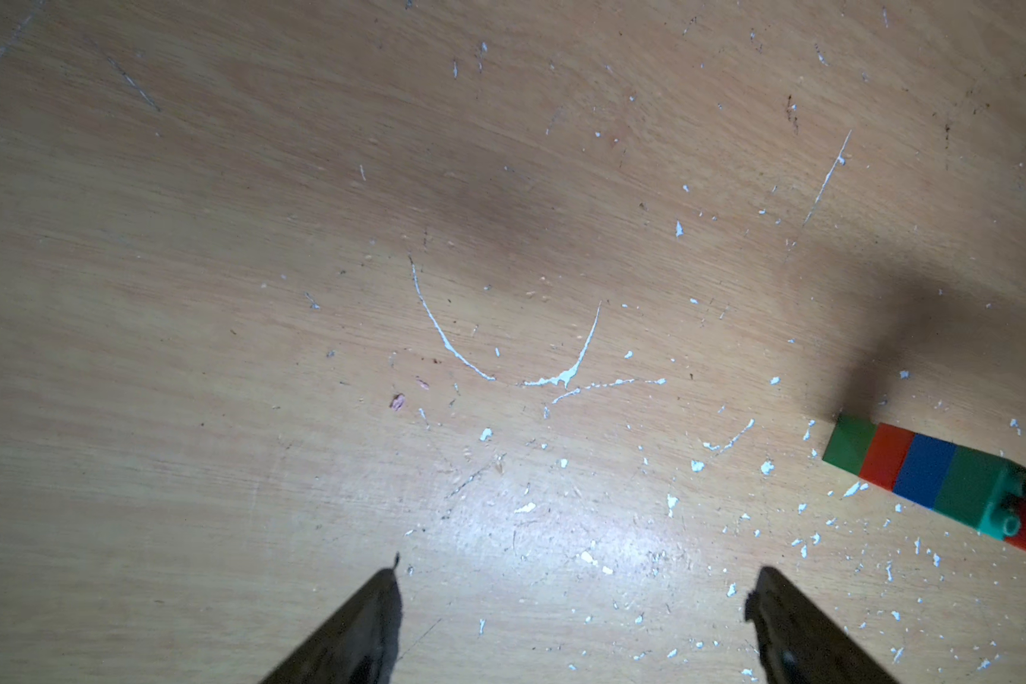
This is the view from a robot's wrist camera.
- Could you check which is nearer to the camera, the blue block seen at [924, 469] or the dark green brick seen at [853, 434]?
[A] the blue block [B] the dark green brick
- [A] the blue block
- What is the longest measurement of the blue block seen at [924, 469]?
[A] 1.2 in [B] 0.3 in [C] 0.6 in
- [A] 1.2 in
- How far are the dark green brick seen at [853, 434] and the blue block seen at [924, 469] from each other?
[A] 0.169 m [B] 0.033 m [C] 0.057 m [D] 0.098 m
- [C] 0.057 m
